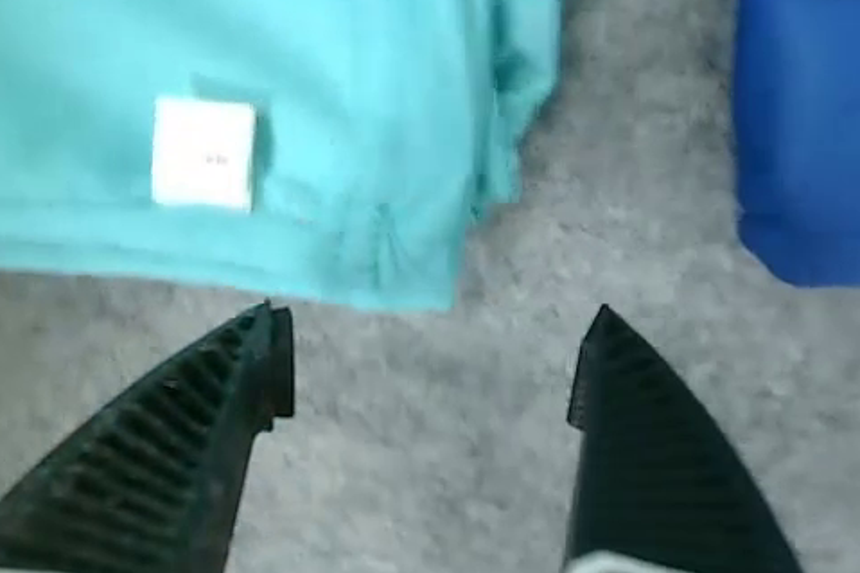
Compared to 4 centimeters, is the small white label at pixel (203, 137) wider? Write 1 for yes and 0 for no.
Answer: 0
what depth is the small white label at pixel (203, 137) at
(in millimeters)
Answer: 142 millimeters
